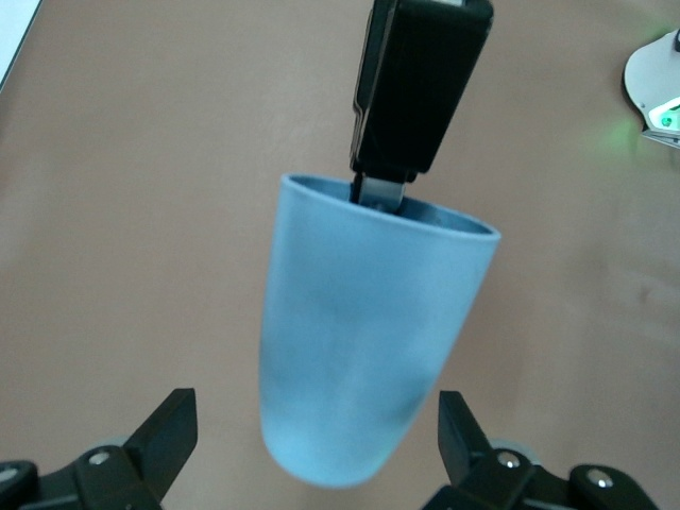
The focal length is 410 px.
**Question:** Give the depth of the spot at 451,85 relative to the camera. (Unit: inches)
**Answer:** Estimated at 6.0 inches.

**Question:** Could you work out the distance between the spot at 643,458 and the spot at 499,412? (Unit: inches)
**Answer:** Around 9.5 inches.

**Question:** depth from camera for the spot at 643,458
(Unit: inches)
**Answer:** About 24.7 inches.

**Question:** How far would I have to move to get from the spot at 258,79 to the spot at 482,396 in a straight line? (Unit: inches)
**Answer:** Close to 23.2 inches.

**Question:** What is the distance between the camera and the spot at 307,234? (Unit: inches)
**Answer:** Roughly 6.1 inches from the viewpoint.

